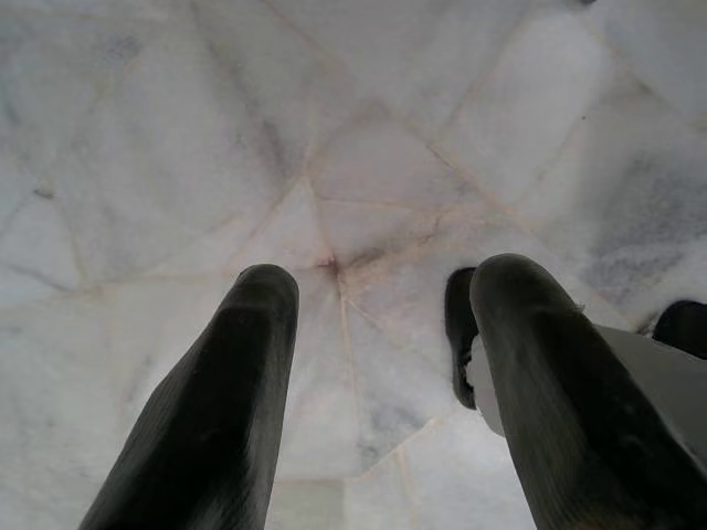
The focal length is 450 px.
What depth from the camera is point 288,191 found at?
2.143 feet

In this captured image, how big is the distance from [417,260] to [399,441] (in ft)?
0.871

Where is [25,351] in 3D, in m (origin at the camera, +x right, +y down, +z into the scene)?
(-0.523, 0.138, 0.705)

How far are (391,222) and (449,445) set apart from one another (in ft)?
1.091

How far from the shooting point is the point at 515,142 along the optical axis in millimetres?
624

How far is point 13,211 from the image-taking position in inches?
27.37

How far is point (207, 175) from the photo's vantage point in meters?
0.663

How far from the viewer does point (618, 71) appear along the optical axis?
24.01 inches

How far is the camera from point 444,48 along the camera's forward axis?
62.7 centimetres

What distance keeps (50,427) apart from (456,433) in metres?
0.633

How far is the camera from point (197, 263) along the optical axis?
2.202 feet

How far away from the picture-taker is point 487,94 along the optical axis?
2.050 ft

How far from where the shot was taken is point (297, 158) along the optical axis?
0.650 metres

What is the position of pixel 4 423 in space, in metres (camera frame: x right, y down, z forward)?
(-0.563, 0.254, 0.715)

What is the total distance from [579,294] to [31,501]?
35.55 inches

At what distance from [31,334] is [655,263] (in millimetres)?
933

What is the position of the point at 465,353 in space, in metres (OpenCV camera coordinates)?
(0.151, 0.126, 0.632)

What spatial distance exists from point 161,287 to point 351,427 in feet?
1.159

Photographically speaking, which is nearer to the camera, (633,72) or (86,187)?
(633,72)
